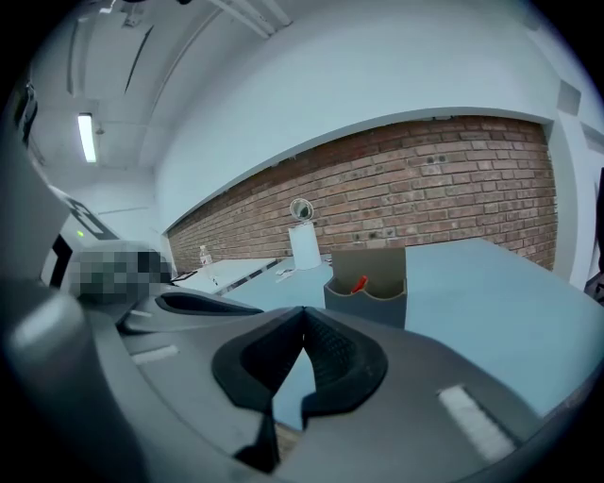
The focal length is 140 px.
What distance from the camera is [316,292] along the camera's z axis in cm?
44.1

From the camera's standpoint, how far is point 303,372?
183 mm

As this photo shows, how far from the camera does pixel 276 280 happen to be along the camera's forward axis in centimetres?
60.8

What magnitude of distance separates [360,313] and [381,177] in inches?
27.05

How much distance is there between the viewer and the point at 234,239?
1249 millimetres

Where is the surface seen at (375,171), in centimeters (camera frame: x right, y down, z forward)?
(37.3, -35.8, 65.8)

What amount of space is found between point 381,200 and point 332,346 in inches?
30.18

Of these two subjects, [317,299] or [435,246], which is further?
[435,246]

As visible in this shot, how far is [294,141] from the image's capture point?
68.4cm

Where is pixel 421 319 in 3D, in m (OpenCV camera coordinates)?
(0.240, 0.163, 0.219)

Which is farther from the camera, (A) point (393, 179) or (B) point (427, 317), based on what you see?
(A) point (393, 179)

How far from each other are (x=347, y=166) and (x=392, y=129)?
31.7cm

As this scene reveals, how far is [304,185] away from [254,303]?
706 millimetres

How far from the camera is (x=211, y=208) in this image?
1343mm

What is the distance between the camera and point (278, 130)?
0.709 metres

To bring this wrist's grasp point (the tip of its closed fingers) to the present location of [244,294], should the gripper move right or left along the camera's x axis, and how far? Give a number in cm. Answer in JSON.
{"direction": "left", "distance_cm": 22.4}

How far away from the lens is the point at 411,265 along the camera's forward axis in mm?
451

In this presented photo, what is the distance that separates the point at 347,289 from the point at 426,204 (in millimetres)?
650

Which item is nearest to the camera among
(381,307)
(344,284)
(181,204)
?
(381,307)

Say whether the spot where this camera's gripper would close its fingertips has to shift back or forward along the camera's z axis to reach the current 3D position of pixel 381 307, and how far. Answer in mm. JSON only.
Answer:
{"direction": "forward", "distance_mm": 102}

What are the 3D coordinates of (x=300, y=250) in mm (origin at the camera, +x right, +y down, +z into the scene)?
(-15, 52, 674)

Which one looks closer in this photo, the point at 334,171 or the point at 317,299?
the point at 317,299

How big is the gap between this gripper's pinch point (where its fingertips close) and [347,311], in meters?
0.189

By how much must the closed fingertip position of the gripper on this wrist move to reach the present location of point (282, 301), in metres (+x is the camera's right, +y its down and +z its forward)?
(-0.059, 0.142, 0.320)

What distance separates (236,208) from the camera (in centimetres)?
116.1

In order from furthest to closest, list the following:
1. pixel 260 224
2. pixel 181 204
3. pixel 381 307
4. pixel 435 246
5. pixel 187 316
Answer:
pixel 181 204
pixel 260 224
pixel 435 246
pixel 381 307
pixel 187 316

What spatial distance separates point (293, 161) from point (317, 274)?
0.708 meters
